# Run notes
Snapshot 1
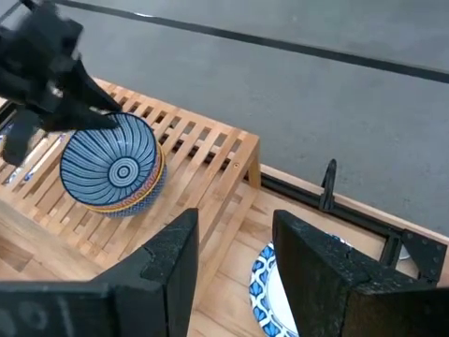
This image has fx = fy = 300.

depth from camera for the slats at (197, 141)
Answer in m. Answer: approx. 0.46 m
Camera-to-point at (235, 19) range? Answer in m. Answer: approx. 2.23 m
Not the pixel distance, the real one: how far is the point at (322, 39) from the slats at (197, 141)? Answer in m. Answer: approx. 1.85 m
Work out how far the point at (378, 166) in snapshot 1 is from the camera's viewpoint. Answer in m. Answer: approx. 1.50 m
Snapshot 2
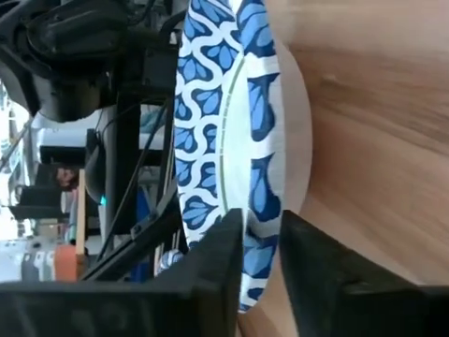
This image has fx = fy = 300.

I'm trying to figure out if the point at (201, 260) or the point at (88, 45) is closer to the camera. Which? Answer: the point at (201, 260)
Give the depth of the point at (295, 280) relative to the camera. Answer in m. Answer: approx. 0.08 m
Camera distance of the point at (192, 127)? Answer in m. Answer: approx. 0.21 m
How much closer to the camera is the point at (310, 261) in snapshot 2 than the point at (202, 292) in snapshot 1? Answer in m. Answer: 0.44 m
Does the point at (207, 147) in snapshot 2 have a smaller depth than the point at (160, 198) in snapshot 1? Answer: yes
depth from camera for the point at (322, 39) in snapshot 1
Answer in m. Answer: approx. 1.99 m
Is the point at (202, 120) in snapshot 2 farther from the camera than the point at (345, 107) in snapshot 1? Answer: no
